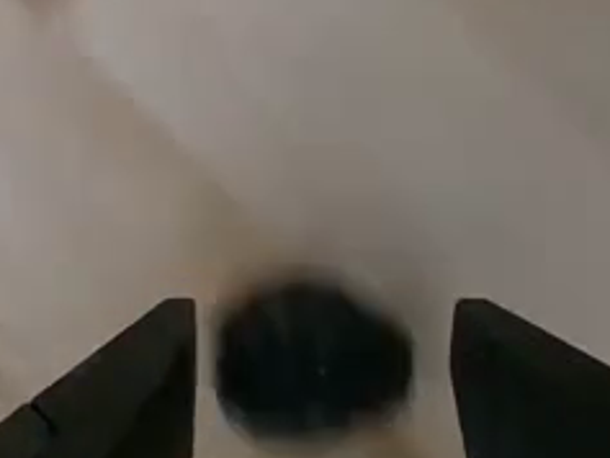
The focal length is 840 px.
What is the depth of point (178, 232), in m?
0.122
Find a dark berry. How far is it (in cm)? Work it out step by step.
Location: (312, 358)
Opposite edges: (214, 358), (413, 358)
Size in pixels = 413 - 214 = 199 px
Actual size ≈ 2.8 cm
Distance from the camera = focal length × actual size / size in pixels = 840 × 2.8 / 199 = 11.8 cm
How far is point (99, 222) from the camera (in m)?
0.122
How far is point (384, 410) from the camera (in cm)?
11.7
